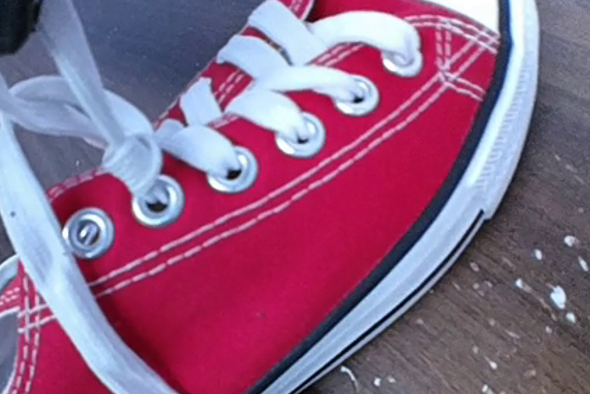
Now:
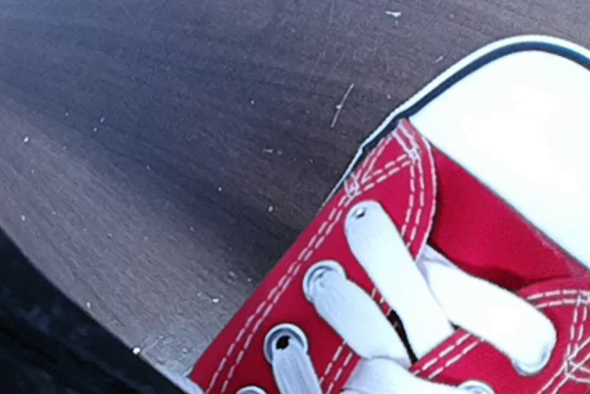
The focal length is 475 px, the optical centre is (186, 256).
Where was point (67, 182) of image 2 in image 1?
hidden
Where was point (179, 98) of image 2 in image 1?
[177, 7]
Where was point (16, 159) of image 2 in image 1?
[42, 68]
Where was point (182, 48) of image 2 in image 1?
out of view
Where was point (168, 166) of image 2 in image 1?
[159, 54]
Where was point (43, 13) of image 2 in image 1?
out of view
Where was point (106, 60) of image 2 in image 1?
out of view
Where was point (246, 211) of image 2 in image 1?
hidden
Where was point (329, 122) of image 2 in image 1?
hidden
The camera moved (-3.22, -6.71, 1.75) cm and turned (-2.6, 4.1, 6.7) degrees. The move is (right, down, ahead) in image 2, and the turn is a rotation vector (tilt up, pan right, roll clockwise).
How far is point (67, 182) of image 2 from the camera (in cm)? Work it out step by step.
In image 1: hidden, so can't triangulate
Depth by eye ~ 22.0 cm
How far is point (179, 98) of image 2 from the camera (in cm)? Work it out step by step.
In image 1: (177, 7)
Lens distortion: too large to triangulate
Depth by eye ~ 19.4 cm
